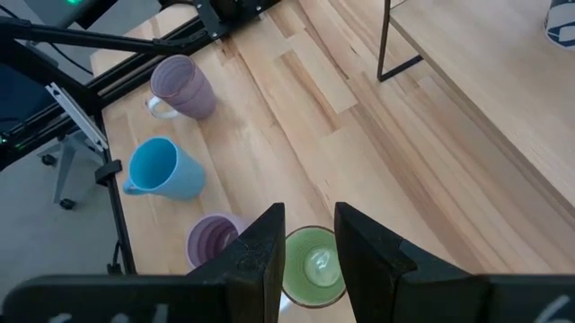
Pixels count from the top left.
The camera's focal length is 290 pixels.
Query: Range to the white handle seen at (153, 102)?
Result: 50.0 cm
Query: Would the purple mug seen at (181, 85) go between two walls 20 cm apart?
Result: yes
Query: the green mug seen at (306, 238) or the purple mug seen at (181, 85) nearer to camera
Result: the green mug
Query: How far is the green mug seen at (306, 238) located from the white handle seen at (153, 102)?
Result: 35.1 cm
